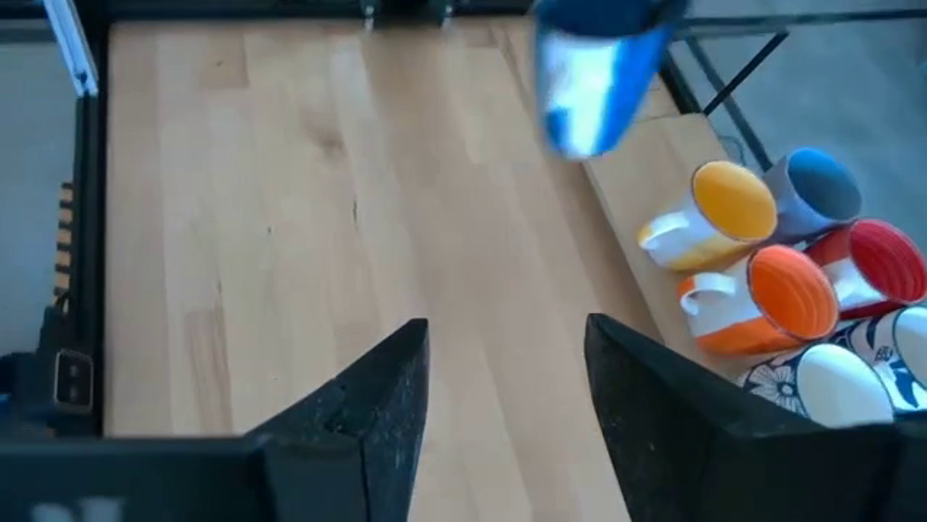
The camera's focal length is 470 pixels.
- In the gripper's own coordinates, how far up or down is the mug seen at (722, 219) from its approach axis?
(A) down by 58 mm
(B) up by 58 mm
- (A) down by 58 mm
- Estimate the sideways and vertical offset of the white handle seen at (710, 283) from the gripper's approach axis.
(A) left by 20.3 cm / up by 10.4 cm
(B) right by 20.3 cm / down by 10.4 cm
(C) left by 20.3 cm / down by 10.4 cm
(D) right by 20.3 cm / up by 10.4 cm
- (B) right by 20.3 cm / down by 10.4 cm
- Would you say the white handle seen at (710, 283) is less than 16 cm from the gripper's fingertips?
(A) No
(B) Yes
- (A) No
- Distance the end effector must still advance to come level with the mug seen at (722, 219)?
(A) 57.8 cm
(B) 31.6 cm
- (B) 31.6 cm
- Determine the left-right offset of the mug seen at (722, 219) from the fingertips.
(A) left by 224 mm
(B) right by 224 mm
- (B) right by 224 mm
